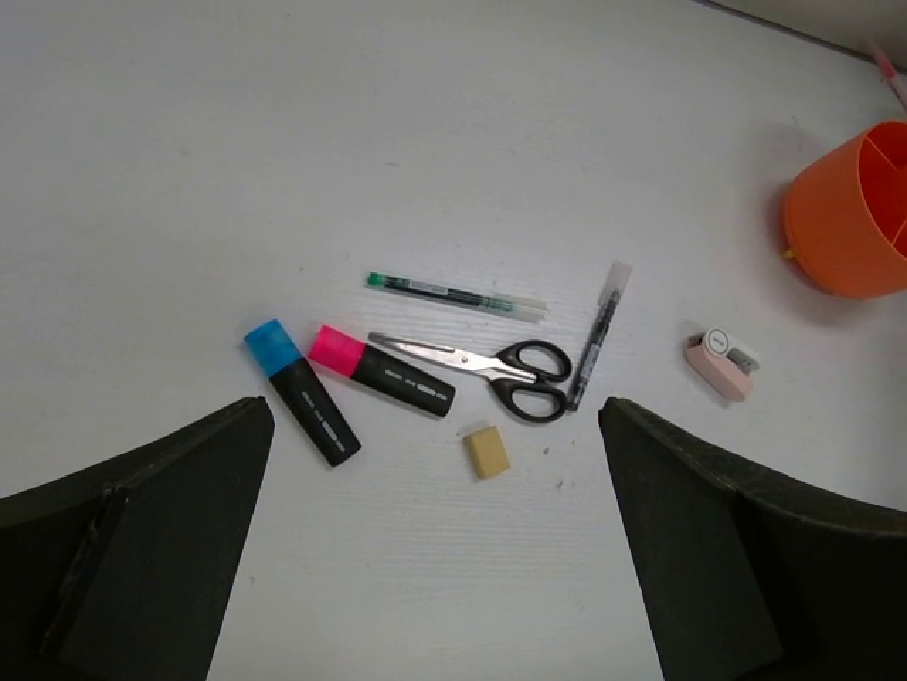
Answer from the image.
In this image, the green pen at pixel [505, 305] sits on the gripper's right.
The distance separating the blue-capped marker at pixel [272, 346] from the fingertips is 240 millimeters.
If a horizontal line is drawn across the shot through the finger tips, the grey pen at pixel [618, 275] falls above it.
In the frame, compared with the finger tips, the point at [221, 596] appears lower.
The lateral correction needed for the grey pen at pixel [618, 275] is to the right.
